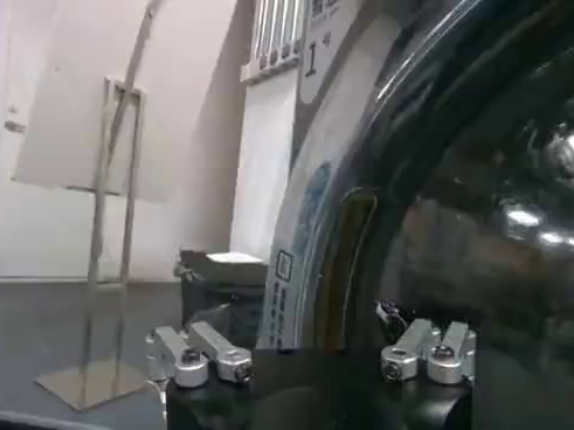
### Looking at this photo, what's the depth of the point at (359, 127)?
23.5 cm

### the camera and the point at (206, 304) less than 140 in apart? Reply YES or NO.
YES

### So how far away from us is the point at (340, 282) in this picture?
26.3 cm

